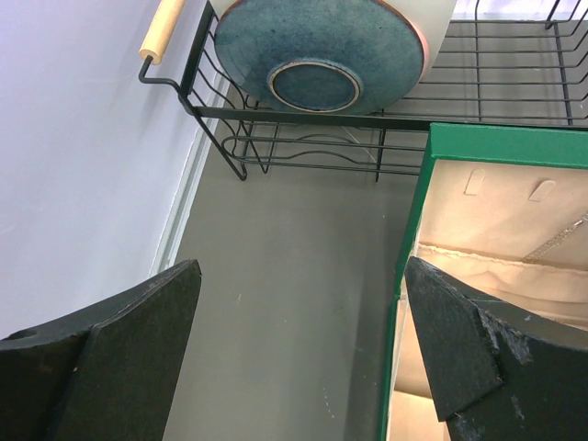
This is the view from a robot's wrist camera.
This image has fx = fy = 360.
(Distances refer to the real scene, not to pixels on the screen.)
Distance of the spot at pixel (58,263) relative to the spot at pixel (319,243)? 10.4 inches
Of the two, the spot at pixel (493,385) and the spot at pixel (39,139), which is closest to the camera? the spot at pixel (493,385)
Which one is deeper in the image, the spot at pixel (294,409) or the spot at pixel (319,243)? the spot at pixel (319,243)
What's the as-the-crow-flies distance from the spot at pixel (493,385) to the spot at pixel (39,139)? 14.2 inches
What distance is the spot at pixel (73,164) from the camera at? 13.3 inches
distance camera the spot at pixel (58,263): 13.2 inches
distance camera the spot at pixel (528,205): 9.6 inches
